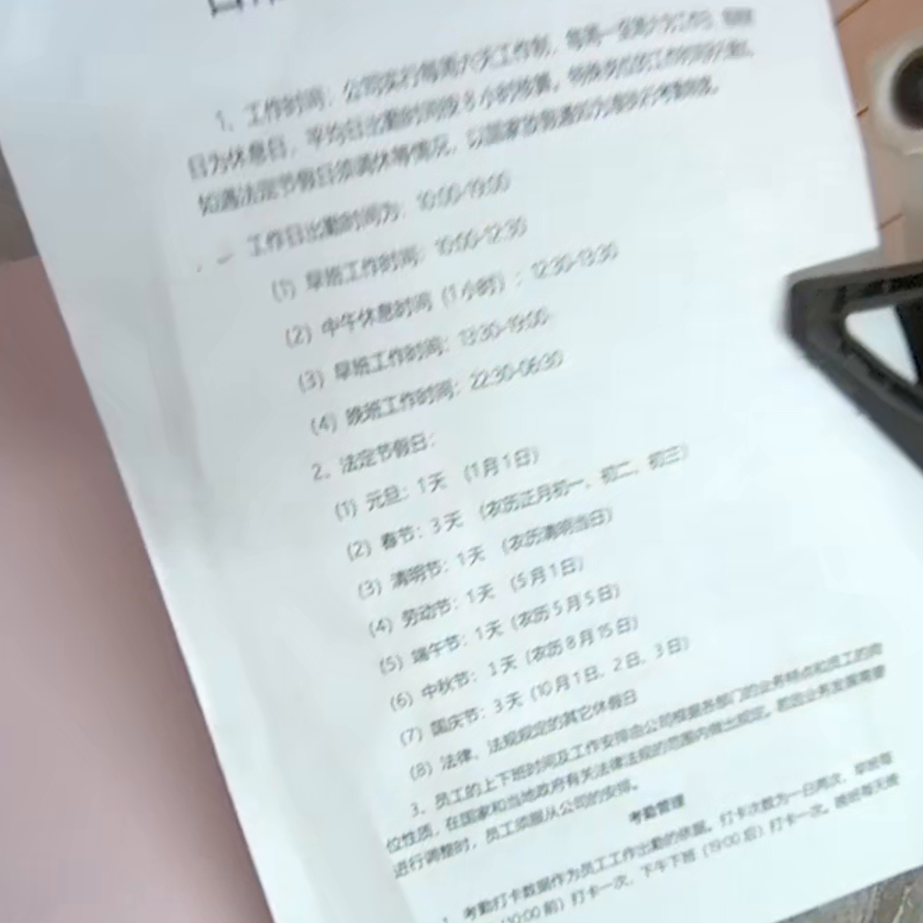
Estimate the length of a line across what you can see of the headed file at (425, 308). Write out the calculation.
True span ≈ 20.2 cm
Edge pixels: (103, 424), (865, 152)
Apparent span = √((865 − 103)² + (424 − 152)²) = 809 px
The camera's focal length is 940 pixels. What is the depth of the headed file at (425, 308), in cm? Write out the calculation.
Distance = focal length × true span ÷ apparent span = 940 × 20.2 ÷ 809 = 23.5 cm
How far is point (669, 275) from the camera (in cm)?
22.9
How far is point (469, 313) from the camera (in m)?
0.218
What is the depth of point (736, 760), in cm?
24.6
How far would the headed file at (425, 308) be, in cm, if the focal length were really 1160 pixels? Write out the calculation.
Distance = focal length × true span ÷ apparent span = 1160 × 20.2 ÷ 809 = 29.0 cm
